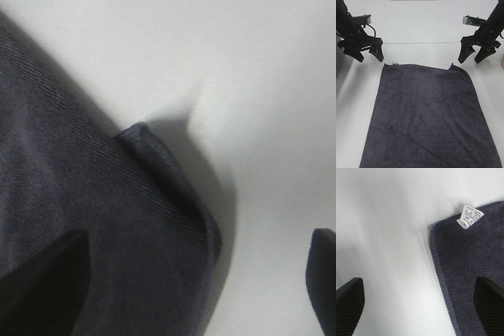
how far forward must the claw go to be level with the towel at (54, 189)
The towel at (54, 189): 7.8 cm.
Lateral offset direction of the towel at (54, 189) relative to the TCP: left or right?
I'm going with left.
